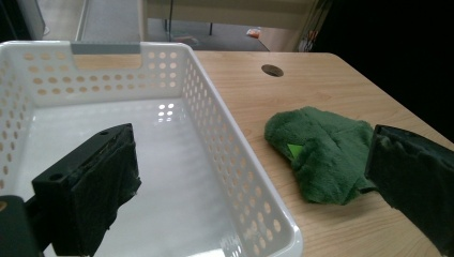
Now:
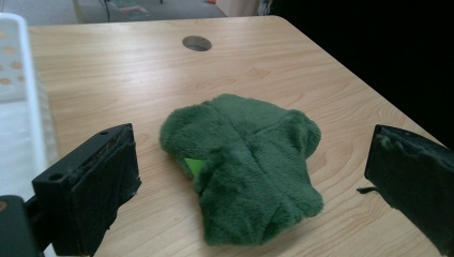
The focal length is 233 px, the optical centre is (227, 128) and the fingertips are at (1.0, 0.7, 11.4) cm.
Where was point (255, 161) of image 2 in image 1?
[339, 149]
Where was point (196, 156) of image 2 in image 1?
[296, 143]
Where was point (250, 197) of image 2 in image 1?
[338, 170]
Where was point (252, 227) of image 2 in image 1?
[340, 189]
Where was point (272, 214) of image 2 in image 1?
[354, 182]
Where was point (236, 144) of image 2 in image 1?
[324, 137]
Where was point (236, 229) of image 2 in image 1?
[328, 190]
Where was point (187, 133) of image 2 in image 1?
[289, 128]
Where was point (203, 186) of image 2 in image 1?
[302, 163]
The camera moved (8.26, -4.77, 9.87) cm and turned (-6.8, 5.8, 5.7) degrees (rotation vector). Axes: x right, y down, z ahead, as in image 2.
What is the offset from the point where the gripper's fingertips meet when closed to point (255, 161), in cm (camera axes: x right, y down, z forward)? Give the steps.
Same point in image 1: (339, 149)
Lens distortion: small
Without the rotation = (339, 149) rotated by (6.8, -5.8, -5.7) degrees = (311, 111)
Disparity in x = 311 - 255 = 56 px
Pixels from centre = 311 - 227 = 84 px
Depth = (focal length * move right - pixels from centre * move ahead) / disparity = (233 * 8.26 - 84 * 9.87) / 56 = (1924.58 - 829.08) / 56 = 1095.5 / 56 = 19.6 cm
Right of the camera = (x - centre x) * depth / focal length = (255 - 227) * 19.6 / 233 = 2.4 cm
Down from the camera = (y - centre y) * depth / focal length = (161 - 128) * 19.6 / 233 = 2.8 cm
Offset = (right, down, depth) - fingertips = (2.4, 2.8, 19.6) - (1.0, 0.7, 11.4) = (1.4, 2.1, 8.2) cm
Between the fingers? no
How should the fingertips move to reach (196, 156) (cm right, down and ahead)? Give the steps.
Same point in image 1: (296, 143)
Lens distortion: small
Without the rotation = (296, 143) rotated by (6.8, -5.8, -5.7) degrees = (271, 110)
Disparity in x = 271 - 196 = 75 px
Pixels from centre = 271 - 227 = 44 px
Depth = (focal length * move right - pixels from centre * move ahead) / disparity = (233 * 8.26 - 44 * 9.87) / 75 = (1924.58 - 434.28) / 75 = 1490.3 / 75 = 19.9 cm
Right of the camera = (x - centre x) * depth / focal length = (196 - 227) * 19.9 / 233 = -2.6 cm
Down from the camera = (y - centre y) * depth / focal length = (156 - 128) * 19.9 / 233 = 2.4 cm
Offset = (right, down, depth) - fingertips = (-2.6, 2.4, 19.9) - (1.0, 0.7, 11.4) = (-3.6, 1.7, 8.5) cm
Between the fingers? no
